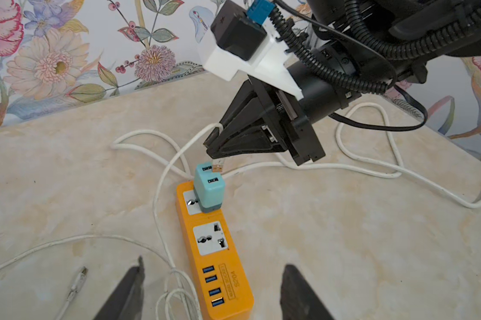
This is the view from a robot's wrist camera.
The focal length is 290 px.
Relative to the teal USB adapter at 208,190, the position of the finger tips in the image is lower.
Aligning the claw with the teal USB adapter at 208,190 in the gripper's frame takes 0.7 cm to the left and 13.2 cm down.
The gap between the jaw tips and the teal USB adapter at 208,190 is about 24.1 cm.
